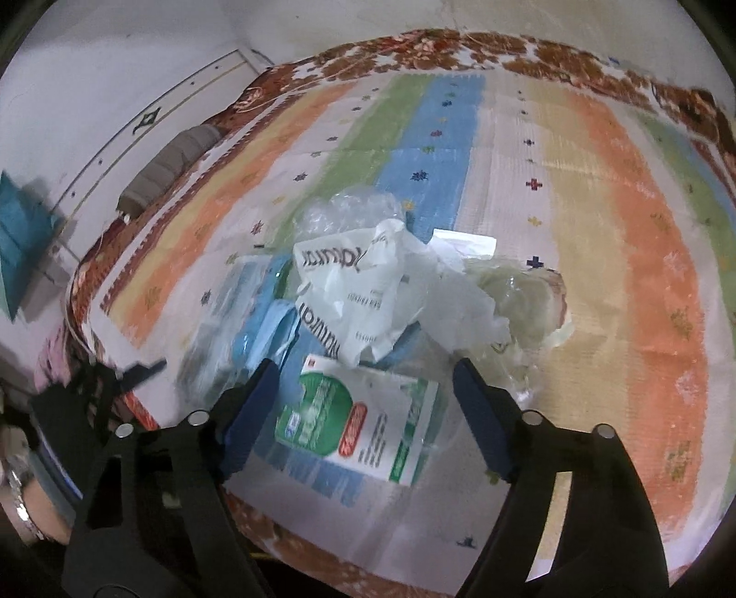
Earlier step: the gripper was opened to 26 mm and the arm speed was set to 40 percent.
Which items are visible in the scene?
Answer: Striped cloth, plastic packaging, green and white box, gripper fingers
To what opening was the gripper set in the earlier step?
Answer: The gripper was opened to 26 mm.
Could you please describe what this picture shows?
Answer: A wrist or hand-held camera looks down past two dark gripper fingers at crumpled plastic packaging and a green and white box resting on a colourful striped cloth.
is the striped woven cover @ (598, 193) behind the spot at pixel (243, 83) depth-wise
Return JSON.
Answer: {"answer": false}
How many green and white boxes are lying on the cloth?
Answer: There is one green and white box on the cloth.
